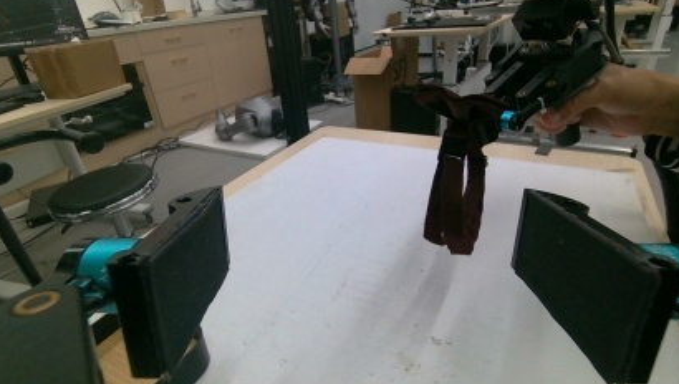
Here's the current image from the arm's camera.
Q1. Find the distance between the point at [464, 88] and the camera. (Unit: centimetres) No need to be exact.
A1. 221 centimetres

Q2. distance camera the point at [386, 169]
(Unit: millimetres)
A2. 568 millimetres

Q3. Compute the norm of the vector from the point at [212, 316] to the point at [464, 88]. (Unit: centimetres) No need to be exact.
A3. 221 centimetres

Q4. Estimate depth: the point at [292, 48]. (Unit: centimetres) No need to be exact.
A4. 141 centimetres

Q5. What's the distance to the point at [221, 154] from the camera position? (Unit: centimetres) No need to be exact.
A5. 246 centimetres

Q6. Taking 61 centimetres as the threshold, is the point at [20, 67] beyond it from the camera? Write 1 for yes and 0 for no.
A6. 1

